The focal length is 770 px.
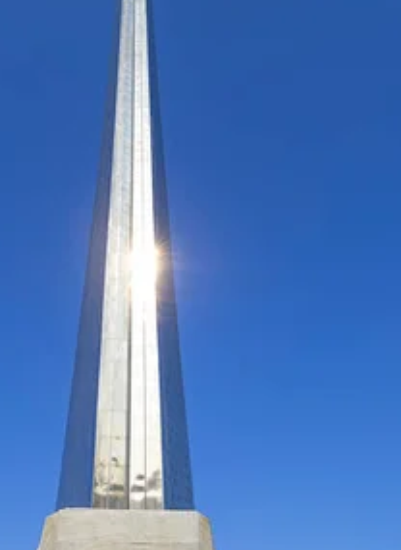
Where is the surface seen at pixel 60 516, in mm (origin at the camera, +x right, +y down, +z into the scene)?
(-2646, 4523, 14410)

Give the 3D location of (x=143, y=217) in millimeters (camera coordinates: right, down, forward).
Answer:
(-1827, -1830, 24135)

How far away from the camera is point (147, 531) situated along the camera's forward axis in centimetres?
1420

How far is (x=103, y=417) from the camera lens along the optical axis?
19.3m

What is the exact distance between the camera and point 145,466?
59.9 ft

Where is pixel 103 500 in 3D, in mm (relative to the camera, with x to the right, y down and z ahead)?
(-2246, 5131, 17549)

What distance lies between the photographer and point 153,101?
97.5 feet

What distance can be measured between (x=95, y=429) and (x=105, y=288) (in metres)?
4.91

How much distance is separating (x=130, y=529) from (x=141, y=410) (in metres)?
5.57

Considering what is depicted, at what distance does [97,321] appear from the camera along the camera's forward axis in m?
23.1

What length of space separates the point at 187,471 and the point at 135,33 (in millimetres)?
18767

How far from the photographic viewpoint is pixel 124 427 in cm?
1913

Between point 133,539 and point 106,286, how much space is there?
32.2 feet

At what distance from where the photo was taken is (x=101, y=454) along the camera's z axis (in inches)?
728

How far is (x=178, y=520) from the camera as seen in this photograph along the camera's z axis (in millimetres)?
14512

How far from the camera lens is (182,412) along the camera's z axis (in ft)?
80.4
